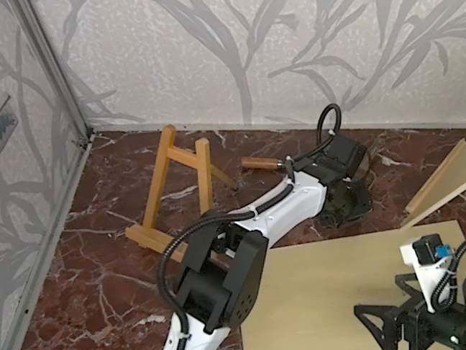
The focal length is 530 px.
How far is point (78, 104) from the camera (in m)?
1.20
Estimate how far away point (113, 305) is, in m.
0.95
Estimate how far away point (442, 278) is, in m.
0.66
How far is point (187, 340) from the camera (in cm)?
64.9
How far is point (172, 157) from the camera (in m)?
0.91
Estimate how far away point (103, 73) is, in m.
1.15
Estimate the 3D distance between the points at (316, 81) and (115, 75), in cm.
43.9
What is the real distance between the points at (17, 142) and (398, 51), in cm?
78.6
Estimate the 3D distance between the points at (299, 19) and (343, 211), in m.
0.40
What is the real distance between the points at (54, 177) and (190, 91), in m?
0.35
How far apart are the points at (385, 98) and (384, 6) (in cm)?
23.4
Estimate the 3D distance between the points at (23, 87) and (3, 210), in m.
0.24
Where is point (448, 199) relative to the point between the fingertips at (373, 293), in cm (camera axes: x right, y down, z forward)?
12.5, -13.1, 7.0
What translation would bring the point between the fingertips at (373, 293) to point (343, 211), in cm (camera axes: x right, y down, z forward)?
-3.2, -10.4, 18.4
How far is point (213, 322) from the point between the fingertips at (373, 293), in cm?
23.6
